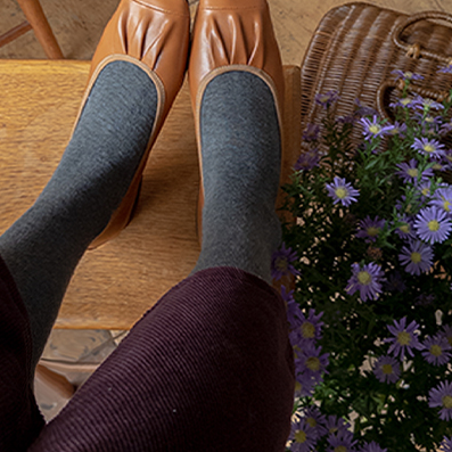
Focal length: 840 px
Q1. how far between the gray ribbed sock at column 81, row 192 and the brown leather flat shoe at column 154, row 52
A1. About 16.7 centimetres.

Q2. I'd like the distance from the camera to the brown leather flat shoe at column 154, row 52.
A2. About 83.6 centimetres.

